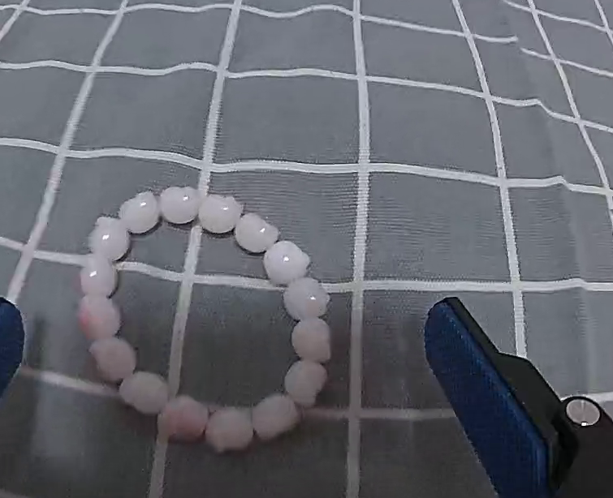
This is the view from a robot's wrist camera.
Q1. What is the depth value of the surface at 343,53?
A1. About 176 mm.

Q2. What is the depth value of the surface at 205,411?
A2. About 122 mm.

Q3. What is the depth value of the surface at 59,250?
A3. About 134 mm.

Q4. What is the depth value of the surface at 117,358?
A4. About 121 mm.

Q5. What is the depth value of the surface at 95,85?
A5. About 160 mm.

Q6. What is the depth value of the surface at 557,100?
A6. About 185 mm.

